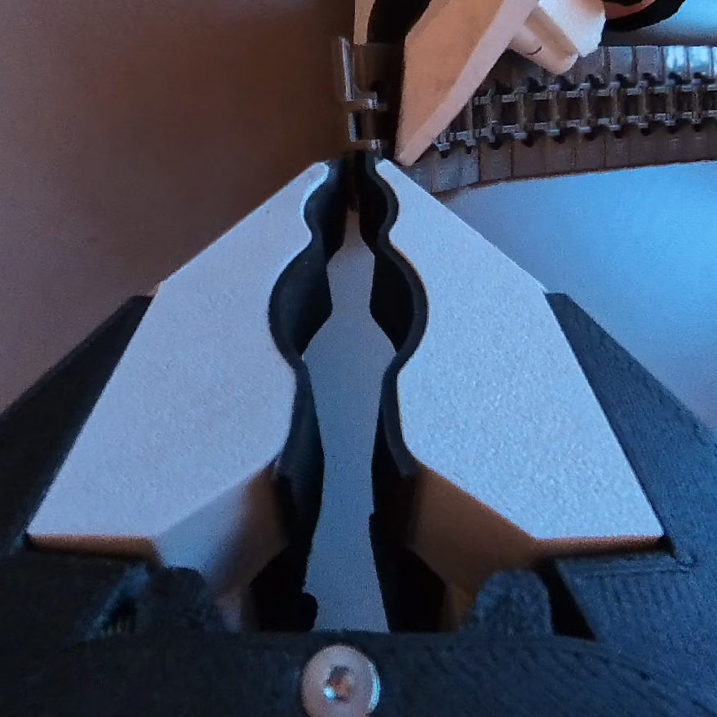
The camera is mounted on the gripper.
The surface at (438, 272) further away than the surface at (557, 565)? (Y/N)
Y
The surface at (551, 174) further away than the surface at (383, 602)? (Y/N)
Y
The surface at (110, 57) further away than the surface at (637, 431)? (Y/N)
Y
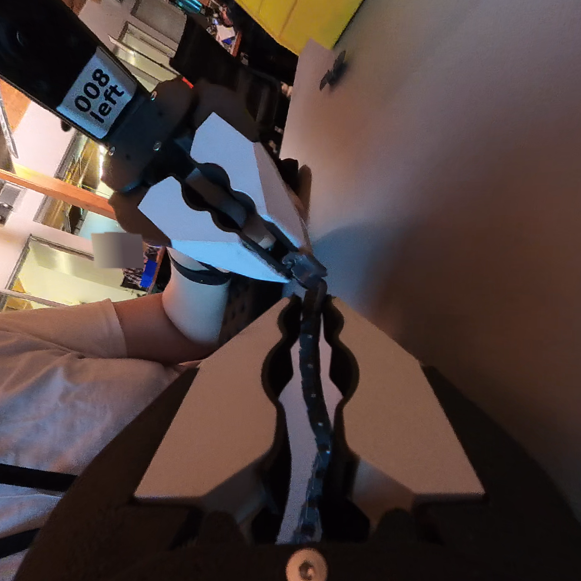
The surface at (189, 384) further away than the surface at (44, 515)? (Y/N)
N
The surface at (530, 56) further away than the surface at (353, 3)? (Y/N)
N
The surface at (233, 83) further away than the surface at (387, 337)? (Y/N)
Y
